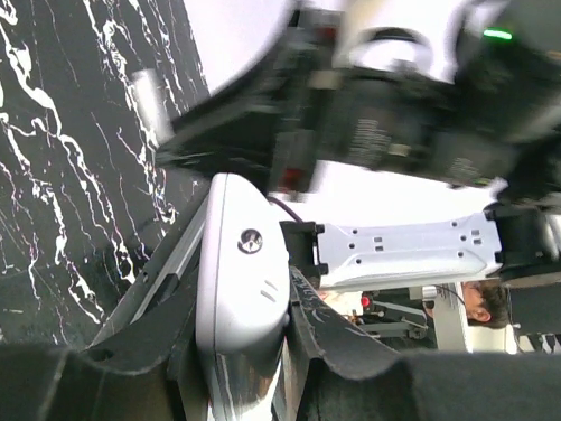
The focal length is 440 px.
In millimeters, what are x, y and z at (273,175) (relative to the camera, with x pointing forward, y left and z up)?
(260, 4, 21)

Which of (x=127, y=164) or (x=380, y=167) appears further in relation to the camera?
(x=127, y=164)

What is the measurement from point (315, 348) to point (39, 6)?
1.143ft

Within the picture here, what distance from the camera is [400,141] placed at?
0.806 ft

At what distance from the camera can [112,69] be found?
40.4 centimetres

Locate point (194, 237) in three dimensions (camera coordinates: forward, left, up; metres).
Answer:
(0.541, 0.108, -0.035)

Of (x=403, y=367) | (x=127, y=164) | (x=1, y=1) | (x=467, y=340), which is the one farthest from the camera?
(x=467, y=340)

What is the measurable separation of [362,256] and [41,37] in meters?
0.36

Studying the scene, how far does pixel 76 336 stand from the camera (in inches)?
11.86

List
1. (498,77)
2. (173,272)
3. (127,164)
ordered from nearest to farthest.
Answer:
(498,77), (127,164), (173,272)

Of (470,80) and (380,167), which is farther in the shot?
(380,167)

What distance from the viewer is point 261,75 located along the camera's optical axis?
22.5cm

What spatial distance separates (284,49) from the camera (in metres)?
0.21

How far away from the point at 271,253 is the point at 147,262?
0.35 metres

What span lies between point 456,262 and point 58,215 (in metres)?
0.38

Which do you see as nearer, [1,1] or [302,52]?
[302,52]

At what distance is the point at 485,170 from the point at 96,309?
0.29 m

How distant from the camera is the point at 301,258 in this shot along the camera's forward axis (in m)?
0.49

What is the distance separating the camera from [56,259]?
293mm

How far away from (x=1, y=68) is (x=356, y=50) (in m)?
0.22

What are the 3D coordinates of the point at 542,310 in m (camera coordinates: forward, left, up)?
(0.941, -0.549, -0.211)

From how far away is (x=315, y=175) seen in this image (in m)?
0.25

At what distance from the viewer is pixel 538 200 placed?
10.18 inches
